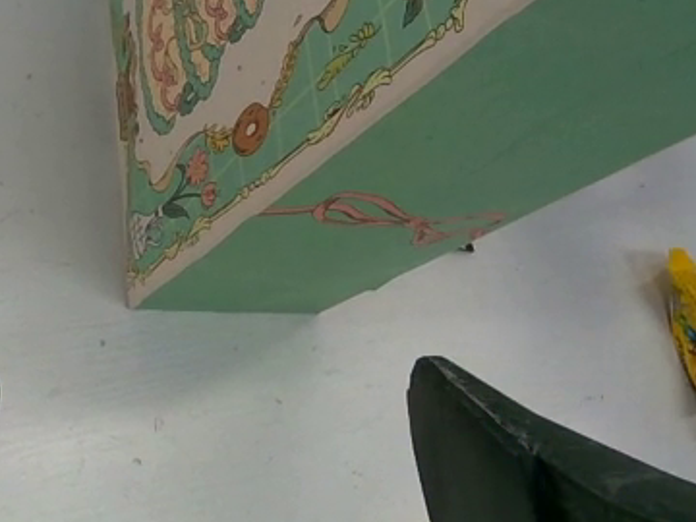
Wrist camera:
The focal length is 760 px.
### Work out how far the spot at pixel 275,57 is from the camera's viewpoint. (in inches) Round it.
Approx. 10 inches

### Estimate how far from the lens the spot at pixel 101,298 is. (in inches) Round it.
Approx. 13 inches

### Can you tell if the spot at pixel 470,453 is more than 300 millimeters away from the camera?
No

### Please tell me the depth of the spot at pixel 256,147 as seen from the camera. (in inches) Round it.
Approx. 11 inches

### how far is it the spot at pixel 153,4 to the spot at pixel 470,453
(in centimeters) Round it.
Approx. 29 centimeters

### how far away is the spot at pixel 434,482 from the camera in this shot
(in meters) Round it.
Approx. 0.13 meters

